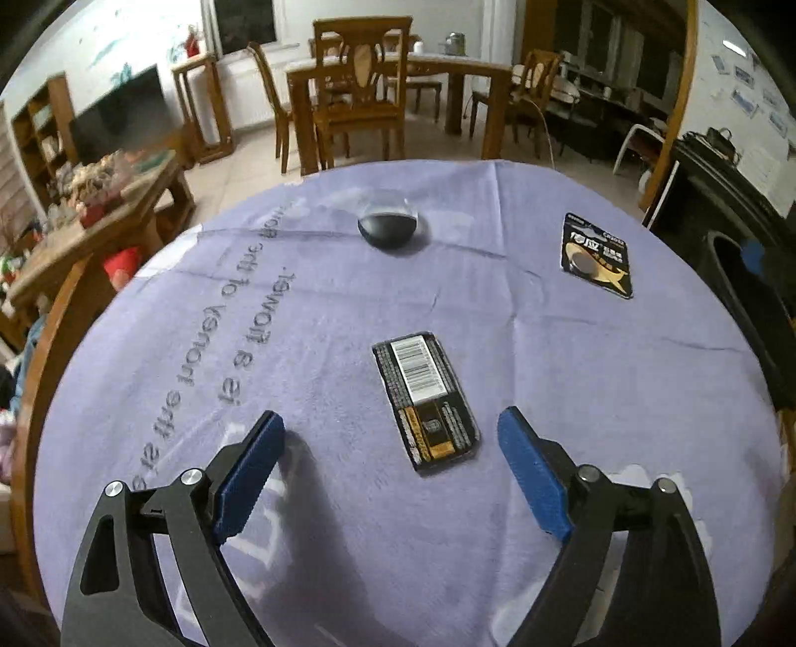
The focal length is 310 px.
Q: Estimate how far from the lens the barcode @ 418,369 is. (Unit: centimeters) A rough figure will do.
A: It's about 14 cm away.
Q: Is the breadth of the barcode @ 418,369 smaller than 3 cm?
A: yes
